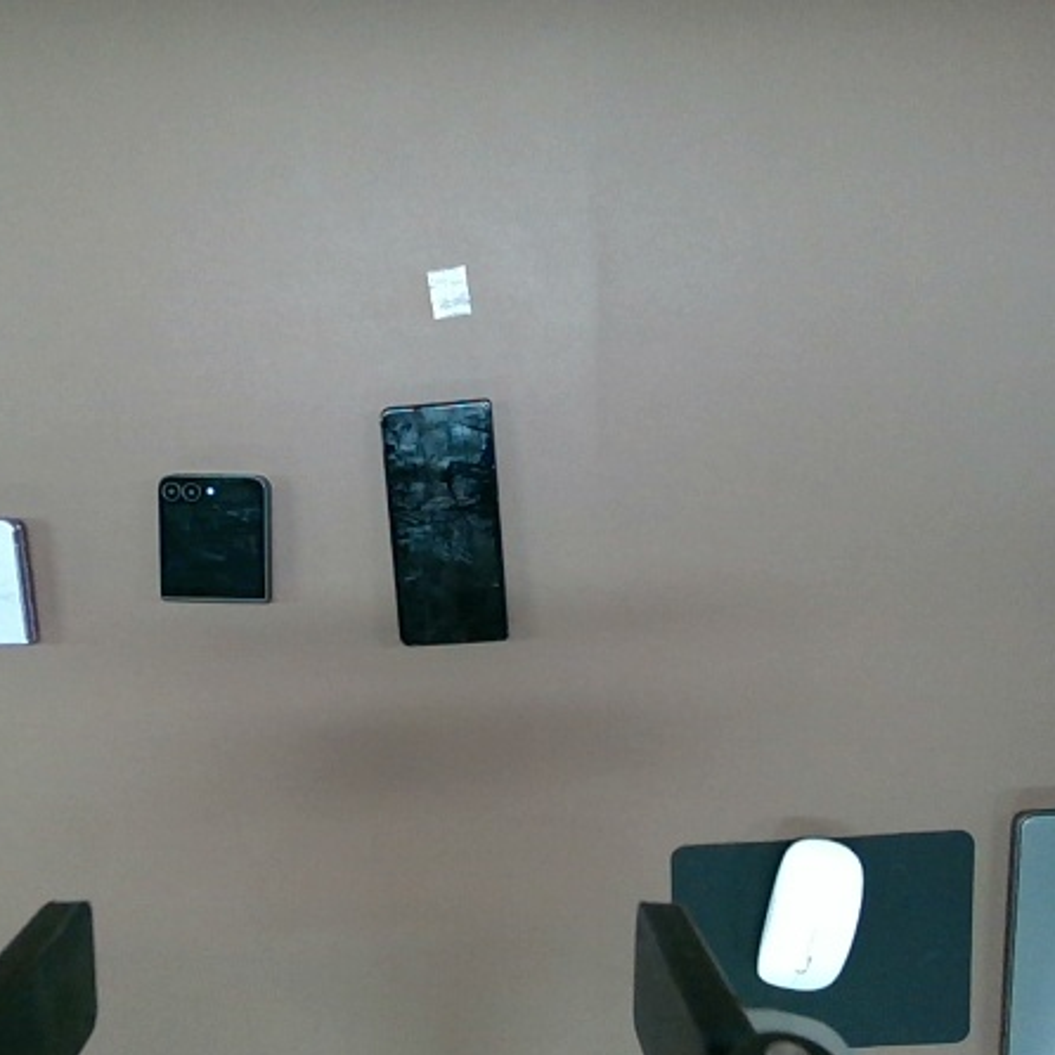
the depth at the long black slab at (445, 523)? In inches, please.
23.5 inches
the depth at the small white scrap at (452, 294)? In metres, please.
0.576 metres
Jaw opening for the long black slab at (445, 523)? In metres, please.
0.071 metres
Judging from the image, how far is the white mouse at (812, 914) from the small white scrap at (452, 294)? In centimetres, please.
47.9 centimetres
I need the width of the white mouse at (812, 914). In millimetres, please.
61 millimetres
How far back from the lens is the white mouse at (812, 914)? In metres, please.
0.622 metres
